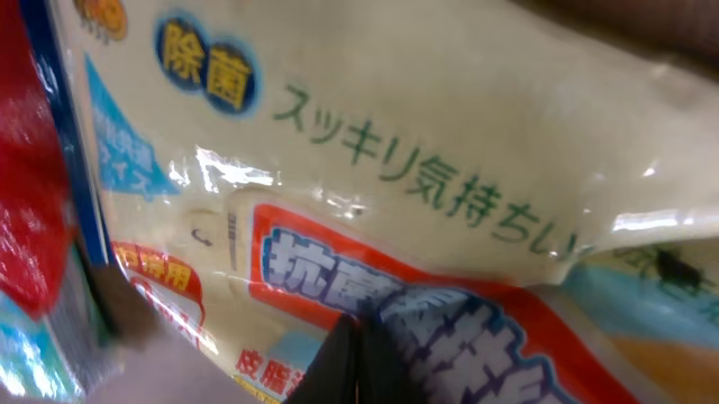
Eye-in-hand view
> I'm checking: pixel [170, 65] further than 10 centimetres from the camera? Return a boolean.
False
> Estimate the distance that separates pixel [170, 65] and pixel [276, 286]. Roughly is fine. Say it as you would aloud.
Five centimetres.
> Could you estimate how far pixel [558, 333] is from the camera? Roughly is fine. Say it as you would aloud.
Seven centimetres.
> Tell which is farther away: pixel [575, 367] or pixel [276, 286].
Pixel [276, 286].
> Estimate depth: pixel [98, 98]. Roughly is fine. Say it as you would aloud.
Eight centimetres.
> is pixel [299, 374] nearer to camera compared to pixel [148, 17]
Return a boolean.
False
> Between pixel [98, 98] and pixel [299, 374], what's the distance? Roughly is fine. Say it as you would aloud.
Eight centimetres.
